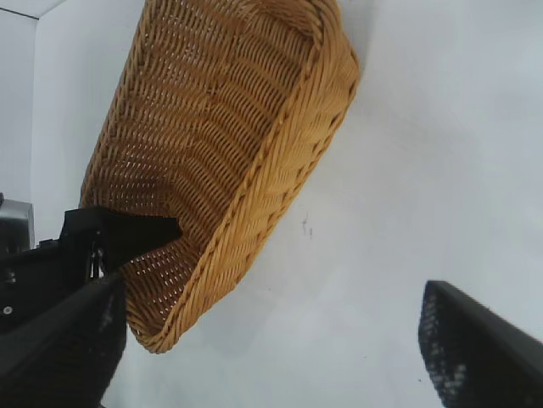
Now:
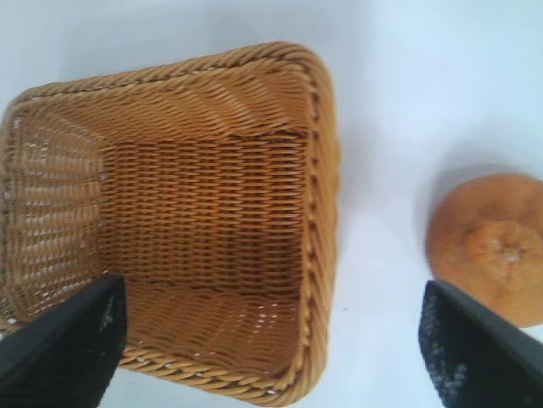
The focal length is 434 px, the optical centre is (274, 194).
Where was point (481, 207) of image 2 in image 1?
out of view
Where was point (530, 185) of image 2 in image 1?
out of view
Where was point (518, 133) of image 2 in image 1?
out of view
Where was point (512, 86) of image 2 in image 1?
out of view
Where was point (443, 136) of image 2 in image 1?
out of view
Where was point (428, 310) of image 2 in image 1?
on the gripper
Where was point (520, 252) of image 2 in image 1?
out of view
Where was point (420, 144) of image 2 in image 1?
out of view
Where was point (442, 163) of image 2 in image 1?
out of view
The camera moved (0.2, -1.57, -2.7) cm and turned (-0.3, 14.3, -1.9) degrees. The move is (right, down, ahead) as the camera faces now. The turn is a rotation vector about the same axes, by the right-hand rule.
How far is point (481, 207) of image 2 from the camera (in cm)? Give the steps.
Same point in image 1: out of view, so can't triangulate
Depth by eye ≈ 22.8 cm
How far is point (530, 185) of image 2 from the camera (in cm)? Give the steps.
Same point in image 1: out of view, so can't triangulate
Depth by eye ≈ 23.2 cm
